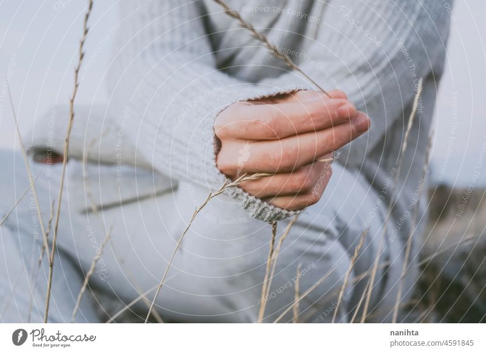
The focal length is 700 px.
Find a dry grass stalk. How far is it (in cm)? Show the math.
Pixel: (393, 193)
Edges: (362, 320), (420, 78)
Size in pixels = sqrt((420 - 362)^2 + (320 - 78)^2) = 249 px
True size ≈ 18.0 cm
Depth = focal length * true size / size in pixels = 700 * 18.0 / 249 = 50.6 cm
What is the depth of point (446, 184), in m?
0.548
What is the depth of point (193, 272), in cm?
49.6
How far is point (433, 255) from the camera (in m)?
0.552
